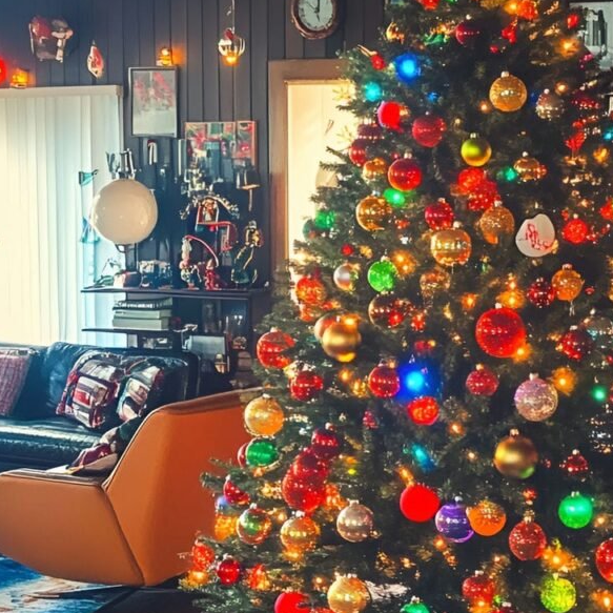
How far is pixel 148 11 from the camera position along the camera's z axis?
7.19m

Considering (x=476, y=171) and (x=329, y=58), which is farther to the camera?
(x=329, y=58)

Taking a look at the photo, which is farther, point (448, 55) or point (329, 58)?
point (329, 58)

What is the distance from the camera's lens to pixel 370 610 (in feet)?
10.8

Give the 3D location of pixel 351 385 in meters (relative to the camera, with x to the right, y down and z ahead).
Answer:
(0.12, 0.20, 3.30)

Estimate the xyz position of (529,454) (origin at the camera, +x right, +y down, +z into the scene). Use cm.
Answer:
(53, 35, 303)

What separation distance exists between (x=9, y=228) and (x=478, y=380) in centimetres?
515

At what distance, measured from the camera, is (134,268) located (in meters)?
7.31

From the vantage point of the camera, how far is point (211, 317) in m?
7.12

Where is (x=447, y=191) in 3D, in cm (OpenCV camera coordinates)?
(36, -29, 326)

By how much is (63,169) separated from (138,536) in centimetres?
356

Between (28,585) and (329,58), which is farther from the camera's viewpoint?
(329,58)

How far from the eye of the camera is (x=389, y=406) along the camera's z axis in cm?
327

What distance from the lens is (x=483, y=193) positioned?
10.3 ft

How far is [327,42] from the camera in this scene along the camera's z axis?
672cm

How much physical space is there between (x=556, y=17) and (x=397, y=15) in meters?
0.42

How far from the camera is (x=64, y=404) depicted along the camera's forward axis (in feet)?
21.3

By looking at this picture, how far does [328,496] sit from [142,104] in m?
4.33

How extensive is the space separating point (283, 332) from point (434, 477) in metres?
0.61

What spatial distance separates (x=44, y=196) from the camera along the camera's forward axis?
760cm

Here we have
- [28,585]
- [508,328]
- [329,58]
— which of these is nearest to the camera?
[508,328]

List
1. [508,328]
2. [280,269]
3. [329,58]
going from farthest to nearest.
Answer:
1. [329,58]
2. [280,269]
3. [508,328]

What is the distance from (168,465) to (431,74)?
1794 millimetres
